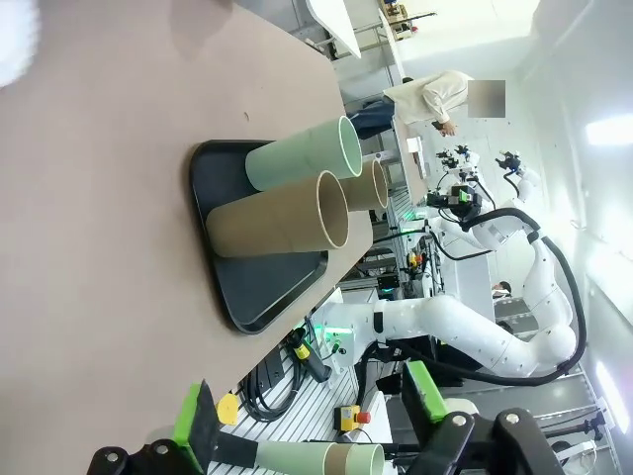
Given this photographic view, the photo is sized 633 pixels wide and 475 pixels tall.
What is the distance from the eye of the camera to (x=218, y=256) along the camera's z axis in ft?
1.410

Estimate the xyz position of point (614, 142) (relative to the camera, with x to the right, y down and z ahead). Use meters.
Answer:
(2.894, -0.945, 2.479)

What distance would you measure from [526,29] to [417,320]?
12.567ft

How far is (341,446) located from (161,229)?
0.508 m

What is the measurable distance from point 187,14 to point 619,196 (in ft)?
12.478

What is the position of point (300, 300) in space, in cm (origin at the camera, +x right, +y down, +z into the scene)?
(-2.5, 10.2, 60.9)

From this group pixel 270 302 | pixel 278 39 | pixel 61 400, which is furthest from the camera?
pixel 278 39

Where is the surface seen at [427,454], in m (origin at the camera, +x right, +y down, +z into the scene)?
(0.028, 0.053, 0.075)

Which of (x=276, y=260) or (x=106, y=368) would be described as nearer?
(x=106, y=368)

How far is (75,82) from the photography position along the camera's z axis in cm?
26.6

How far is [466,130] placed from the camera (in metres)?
4.593

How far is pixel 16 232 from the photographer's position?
0.687ft

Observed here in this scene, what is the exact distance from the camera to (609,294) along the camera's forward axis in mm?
2842

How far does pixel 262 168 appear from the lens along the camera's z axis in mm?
502

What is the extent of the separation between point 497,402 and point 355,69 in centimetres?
414.8

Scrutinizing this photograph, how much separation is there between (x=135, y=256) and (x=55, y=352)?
0.126 meters

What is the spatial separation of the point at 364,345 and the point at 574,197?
13.647 feet

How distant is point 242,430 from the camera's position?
622 millimetres

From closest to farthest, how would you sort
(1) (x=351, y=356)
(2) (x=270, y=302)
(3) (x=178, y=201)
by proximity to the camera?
(3) (x=178, y=201) → (2) (x=270, y=302) → (1) (x=351, y=356)

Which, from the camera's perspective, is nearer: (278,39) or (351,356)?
(278,39)

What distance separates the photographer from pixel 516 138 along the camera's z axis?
436.3 centimetres

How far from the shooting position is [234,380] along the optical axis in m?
0.424

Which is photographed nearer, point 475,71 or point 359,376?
point 359,376
